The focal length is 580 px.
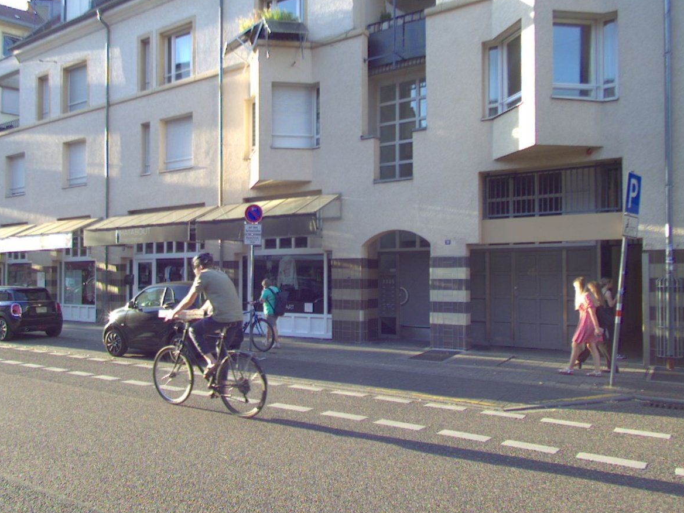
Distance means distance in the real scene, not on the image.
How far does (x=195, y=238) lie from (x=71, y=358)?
21.3 ft

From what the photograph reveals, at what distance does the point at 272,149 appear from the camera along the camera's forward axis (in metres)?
14.8

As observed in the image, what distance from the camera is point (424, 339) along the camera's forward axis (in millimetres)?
15181

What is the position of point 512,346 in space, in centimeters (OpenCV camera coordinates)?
(381, 201, 1410)

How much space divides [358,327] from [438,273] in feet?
7.67

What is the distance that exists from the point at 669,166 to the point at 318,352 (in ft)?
24.3

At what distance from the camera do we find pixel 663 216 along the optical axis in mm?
11536

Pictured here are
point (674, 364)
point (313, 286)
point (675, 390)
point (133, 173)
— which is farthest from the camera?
point (313, 286)

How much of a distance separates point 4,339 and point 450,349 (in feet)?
36.2

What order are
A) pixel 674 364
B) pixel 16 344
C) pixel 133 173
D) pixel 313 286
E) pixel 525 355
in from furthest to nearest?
1. pixel 313 286
2. pixel 133 173
3. pixel 16 344
4. pixel 525 355
5. pixel 674 364

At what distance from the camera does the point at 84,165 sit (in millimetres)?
20095

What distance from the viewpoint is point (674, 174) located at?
11.5 m

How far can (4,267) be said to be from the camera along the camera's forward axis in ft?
73.5

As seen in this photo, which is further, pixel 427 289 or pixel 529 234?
pixel 427 289

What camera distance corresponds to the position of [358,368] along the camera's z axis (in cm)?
1081

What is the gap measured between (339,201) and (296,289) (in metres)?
2.70

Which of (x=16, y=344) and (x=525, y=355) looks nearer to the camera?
(x=525, y=355)

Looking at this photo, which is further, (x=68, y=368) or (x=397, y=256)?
(x=397, y=256)

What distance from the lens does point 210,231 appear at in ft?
49.1

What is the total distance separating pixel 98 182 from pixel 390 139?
1007cm

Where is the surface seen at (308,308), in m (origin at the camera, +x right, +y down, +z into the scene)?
(-0.89, 1.34, 15.33)

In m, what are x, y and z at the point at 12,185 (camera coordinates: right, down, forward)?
(-13.54, -2.84, 22.37)

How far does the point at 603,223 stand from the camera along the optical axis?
12165 mm
